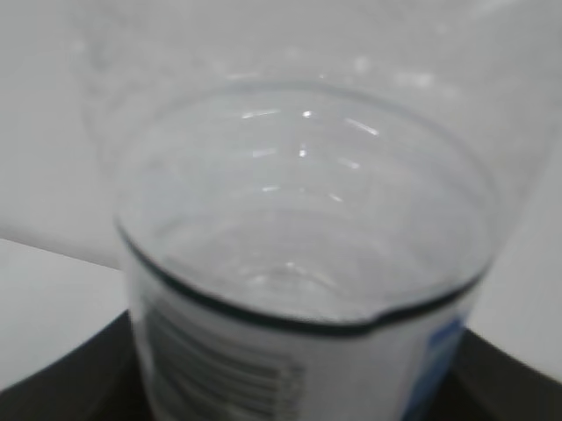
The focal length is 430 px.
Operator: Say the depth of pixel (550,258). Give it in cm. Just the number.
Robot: 35.8
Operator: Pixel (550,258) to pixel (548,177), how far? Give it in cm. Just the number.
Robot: 7.4
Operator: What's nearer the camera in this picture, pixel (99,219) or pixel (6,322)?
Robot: pixel (6,322)
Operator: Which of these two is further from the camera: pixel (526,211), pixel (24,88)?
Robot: pixel (24,88)
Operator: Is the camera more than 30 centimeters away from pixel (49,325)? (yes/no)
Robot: yes
